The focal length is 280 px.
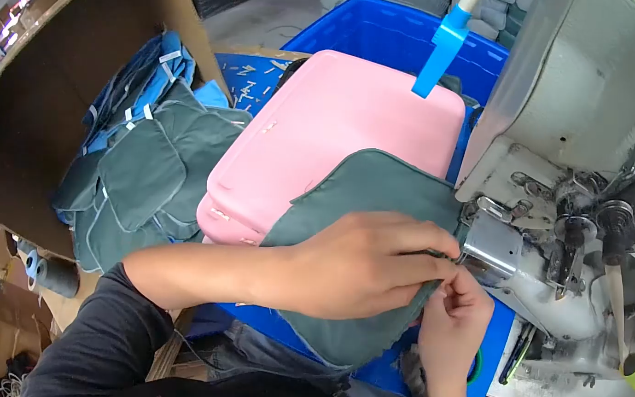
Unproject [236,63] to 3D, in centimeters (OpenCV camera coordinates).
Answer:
(-22.6, -37.3, 70.0)

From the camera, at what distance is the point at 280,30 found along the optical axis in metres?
1.911

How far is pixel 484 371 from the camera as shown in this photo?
0.997 feet

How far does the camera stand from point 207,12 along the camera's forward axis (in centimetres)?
201.0

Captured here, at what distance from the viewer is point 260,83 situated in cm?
64.1

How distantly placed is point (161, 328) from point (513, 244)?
0.399 metres

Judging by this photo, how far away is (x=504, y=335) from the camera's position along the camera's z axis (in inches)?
12.57

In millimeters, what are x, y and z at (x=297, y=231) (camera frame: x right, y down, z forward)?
(-22, 35, 300)

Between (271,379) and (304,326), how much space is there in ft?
0.752

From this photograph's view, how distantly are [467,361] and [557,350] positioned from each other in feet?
0.623

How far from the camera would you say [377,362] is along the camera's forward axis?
1.124ft

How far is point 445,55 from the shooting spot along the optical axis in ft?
0.427

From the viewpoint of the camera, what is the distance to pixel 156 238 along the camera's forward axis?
1.501 feet

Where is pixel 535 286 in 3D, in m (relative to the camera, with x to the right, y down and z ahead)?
(0.231, 0.093, 0.225)

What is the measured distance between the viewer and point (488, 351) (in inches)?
12.31
